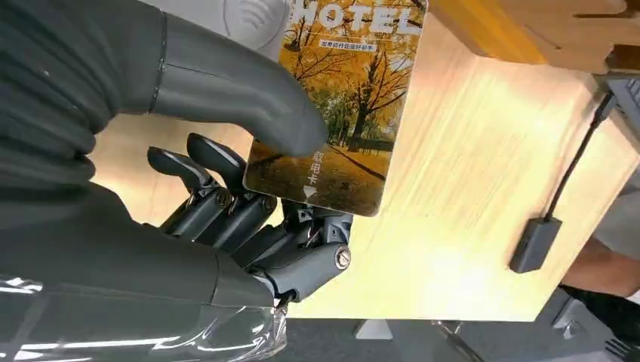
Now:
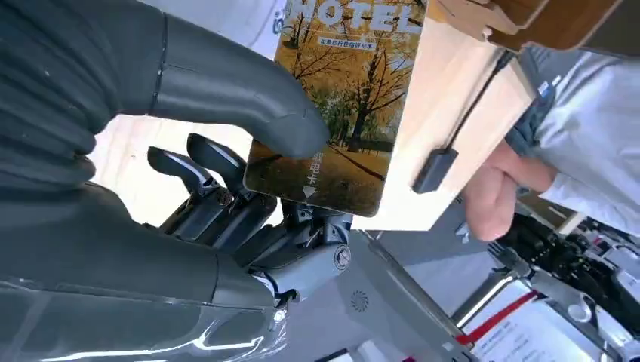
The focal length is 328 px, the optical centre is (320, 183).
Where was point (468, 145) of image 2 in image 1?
[570, 213]
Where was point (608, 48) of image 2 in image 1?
out of view
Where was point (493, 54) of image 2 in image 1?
[587, 106]
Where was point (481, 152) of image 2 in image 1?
[587, 221]
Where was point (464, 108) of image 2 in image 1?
[560, 169]
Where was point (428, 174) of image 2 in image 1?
[528, 248]
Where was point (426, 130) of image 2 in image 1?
[518, 196]
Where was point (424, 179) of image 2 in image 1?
[524, 255]
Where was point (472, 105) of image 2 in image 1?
[571, 163]
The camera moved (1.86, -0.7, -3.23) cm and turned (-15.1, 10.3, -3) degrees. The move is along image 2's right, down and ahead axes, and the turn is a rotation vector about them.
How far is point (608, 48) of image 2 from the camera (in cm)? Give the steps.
In image 1: out of view, so can't triangulate
Estimated depth ~ 25.7 cm
